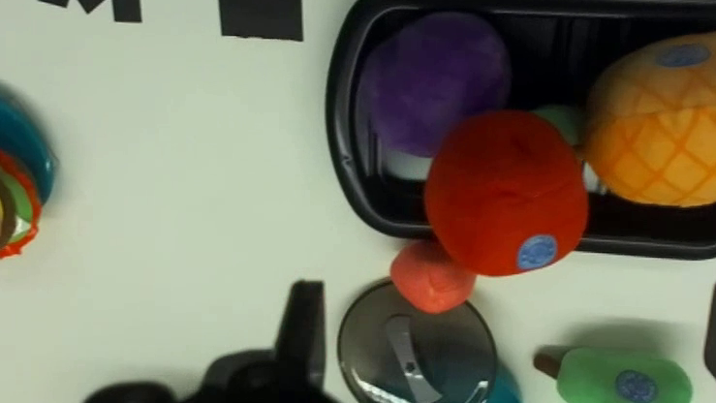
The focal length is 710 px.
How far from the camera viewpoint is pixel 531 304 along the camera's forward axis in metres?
0.48

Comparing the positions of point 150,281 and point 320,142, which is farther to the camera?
point 150,281

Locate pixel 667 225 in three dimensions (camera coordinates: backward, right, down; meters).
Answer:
(-0.404, 0.178, 0.014)

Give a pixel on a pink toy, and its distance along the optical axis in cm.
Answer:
[432, 276], 41.7 cm

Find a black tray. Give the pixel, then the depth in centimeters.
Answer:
(654, 244), 40.5 centimeters

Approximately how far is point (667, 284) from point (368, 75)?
23.8cm

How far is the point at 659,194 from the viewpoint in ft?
1.13

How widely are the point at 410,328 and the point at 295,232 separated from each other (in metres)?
0.10

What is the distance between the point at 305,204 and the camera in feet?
1.55

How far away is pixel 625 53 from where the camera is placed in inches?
15.08

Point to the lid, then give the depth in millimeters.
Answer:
(420, 363), 468 millimeters

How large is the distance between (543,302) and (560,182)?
17.5cm

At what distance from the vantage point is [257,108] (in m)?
0.45

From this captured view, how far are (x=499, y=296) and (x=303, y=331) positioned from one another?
0.36 metres

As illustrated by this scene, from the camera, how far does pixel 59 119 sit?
0.48m

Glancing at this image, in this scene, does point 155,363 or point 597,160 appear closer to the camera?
point 597,160

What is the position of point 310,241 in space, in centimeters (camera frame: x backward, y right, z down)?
(-48.5, -3.2, 2.8)

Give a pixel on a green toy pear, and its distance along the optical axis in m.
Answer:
(624, 398), 0.435 m

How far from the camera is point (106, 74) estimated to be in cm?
45.4

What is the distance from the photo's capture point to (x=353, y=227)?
0.47 m

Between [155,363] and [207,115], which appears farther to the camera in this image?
[155,363]
